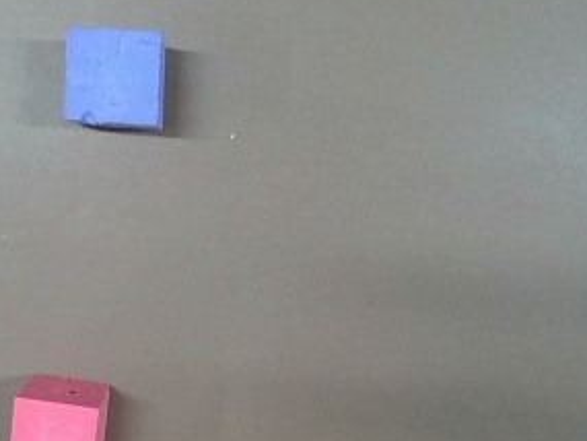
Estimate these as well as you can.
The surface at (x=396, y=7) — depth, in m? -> 0.588 m
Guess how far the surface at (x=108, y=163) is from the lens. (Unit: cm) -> 57.4 cm
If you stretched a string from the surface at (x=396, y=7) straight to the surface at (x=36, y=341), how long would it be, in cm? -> 35.3 cm
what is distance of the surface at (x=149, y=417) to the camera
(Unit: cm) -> 58.9 cm
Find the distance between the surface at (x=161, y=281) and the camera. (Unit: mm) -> 584 mm
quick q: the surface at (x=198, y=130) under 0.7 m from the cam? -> Yes
